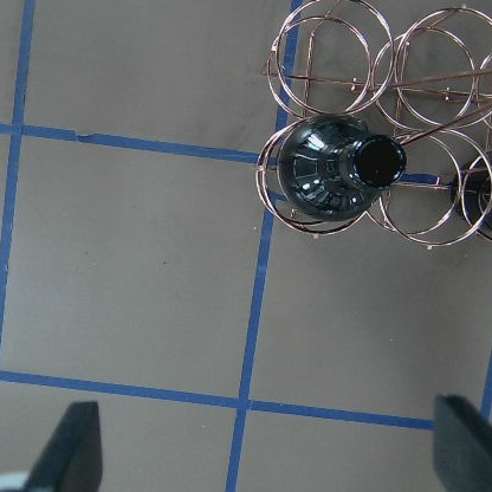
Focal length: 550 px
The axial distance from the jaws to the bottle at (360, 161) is 4.2 in.
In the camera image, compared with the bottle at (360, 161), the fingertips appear lower.
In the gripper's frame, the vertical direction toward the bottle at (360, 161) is up.
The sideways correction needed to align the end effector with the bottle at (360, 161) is 2.1 in to the right.
